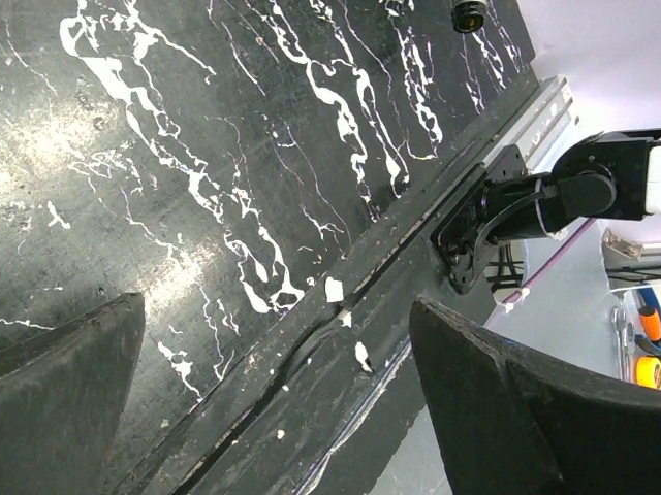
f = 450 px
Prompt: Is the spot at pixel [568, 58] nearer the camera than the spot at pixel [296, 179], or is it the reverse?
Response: The spot at pixel [296, 179]

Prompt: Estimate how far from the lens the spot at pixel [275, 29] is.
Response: Approximately 317 mm

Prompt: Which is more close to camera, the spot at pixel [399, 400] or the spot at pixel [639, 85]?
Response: The spot at pixel [399, 400]

